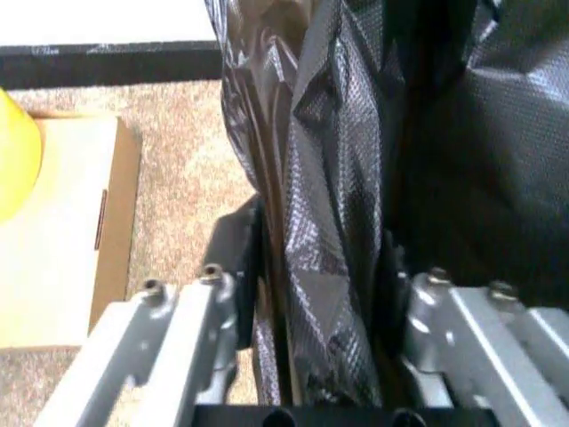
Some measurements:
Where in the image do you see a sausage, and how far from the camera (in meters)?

Not in the image.

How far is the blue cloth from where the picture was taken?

No blue cloth visible.

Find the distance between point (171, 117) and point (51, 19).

Around 0.147 meters.

